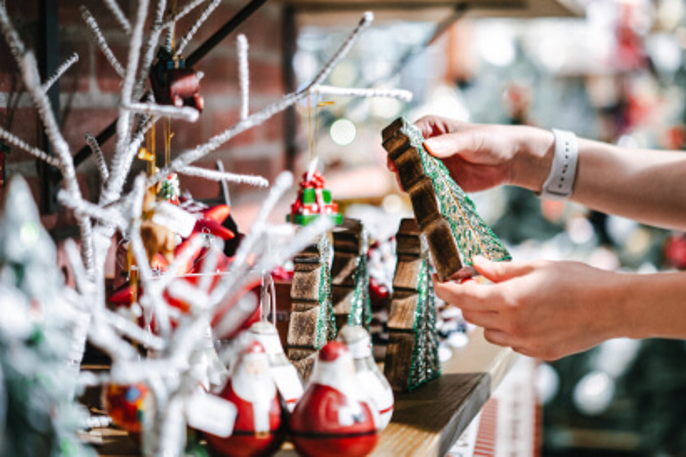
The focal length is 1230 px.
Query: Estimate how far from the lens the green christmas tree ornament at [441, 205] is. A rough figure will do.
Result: Roughly 931 millimetres.
